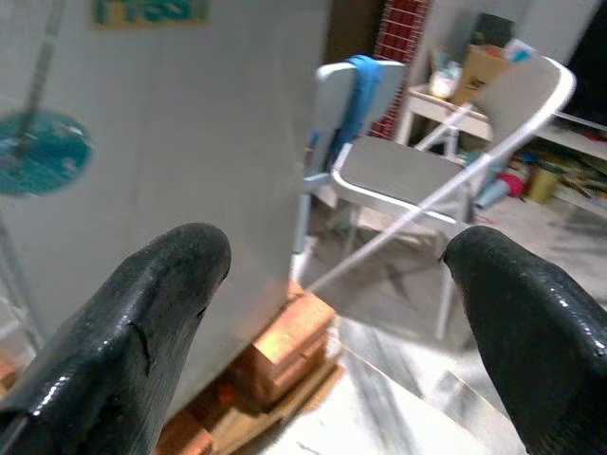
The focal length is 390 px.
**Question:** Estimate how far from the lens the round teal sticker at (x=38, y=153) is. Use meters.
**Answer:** 0.298 m

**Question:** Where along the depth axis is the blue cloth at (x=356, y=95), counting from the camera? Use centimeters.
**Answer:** 106.3 cm

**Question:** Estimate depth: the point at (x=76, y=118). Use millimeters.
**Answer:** 311 mm

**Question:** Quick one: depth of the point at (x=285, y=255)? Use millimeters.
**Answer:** 770 mm

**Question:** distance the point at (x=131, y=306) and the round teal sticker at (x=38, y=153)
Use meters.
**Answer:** 0.305 m

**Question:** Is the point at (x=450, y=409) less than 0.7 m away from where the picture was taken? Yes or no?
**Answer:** no

